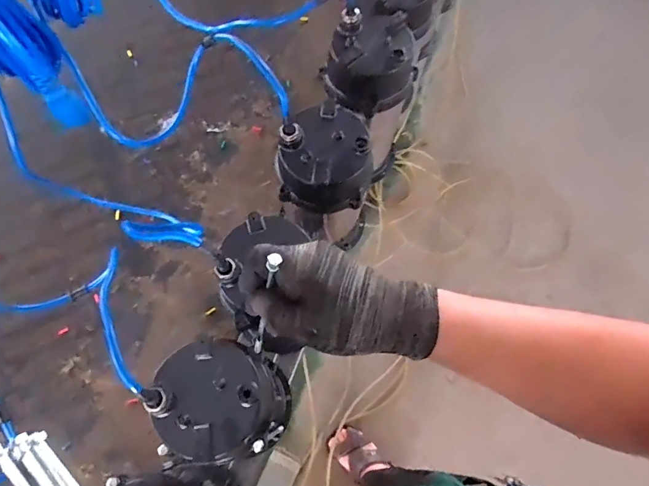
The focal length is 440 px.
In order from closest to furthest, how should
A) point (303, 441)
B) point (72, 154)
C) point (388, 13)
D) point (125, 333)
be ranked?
point (388, 13) → point (125, 333) → point (72, 154) → point (303, 441)

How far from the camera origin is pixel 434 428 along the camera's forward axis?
53.91 inches

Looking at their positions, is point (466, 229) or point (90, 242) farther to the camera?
point (466, 229)

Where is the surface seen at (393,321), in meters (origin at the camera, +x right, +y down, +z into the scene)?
(0.052, 0.060, 0.338)

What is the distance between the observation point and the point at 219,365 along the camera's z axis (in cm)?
42.2

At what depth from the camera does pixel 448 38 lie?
5.967 ft

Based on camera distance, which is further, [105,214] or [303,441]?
[303,441]

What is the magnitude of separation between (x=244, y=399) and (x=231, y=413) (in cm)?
1.7

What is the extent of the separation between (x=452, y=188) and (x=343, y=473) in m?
1.043

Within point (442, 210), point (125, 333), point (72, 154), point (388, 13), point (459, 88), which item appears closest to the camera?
point (388, 13)

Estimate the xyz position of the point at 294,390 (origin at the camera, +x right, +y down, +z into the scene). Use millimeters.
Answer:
(-92, 448, 1316)

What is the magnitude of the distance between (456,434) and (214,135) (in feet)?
3.668

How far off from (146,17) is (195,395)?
0.752 m

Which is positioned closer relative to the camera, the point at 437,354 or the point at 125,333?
the point at 437,354

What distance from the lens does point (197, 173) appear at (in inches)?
30.79

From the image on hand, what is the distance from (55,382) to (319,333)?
1.732 ft

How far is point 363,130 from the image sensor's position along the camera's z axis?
52.1cm

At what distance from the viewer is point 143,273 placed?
2.357ft

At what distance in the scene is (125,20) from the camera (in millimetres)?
827

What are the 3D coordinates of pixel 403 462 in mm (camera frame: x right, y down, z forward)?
(248, 697, 1407)

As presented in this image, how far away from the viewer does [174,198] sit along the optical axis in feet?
2.494

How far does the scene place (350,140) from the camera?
0.515 metres

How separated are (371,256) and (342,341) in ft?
4.174
